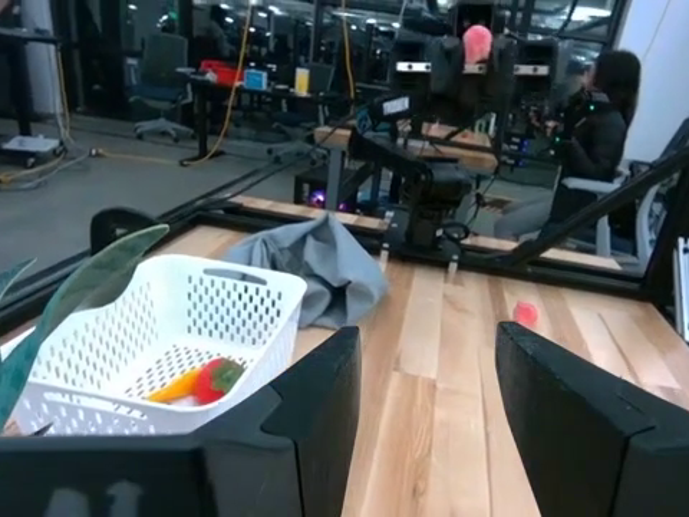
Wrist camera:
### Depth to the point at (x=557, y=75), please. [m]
Approx. 0.504 m.

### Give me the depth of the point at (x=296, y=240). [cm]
Approx. 59.0 cm.

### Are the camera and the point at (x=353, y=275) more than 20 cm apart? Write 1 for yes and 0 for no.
1

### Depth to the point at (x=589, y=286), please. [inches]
Approx. 27.1 in.

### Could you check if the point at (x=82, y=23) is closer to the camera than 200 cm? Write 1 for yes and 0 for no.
0

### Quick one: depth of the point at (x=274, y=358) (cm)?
Approx. 36.4 cm.

